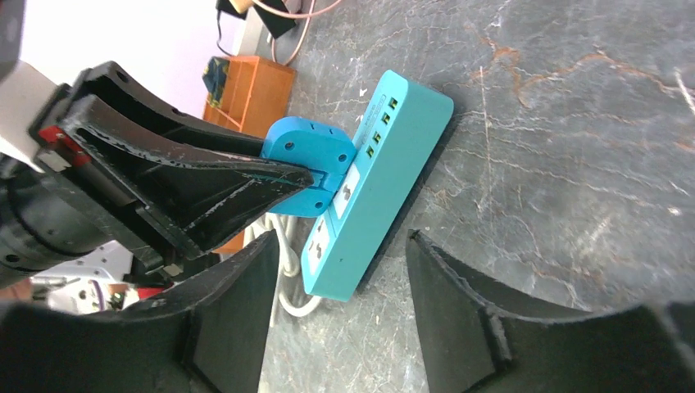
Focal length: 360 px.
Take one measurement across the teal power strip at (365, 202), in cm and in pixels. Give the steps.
True size ≈ 15.1 cm
Edges: (322, 296), (421, 86)
Size in pixels = √((421 - 322)² + (296 - 86)²) = 232 px
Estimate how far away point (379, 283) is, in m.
0.244
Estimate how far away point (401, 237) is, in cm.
23.2
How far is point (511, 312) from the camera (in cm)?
6.6
